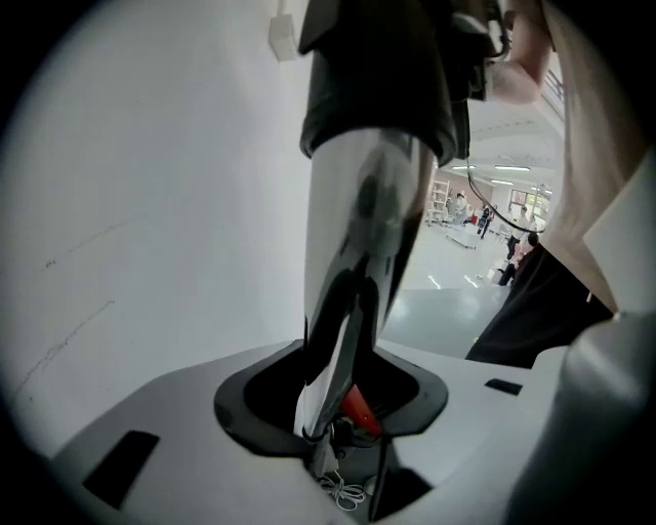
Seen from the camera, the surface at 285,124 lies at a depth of 312 mm.
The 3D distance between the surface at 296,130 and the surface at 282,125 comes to 151 mm.
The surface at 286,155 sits 347 mm from the camera.
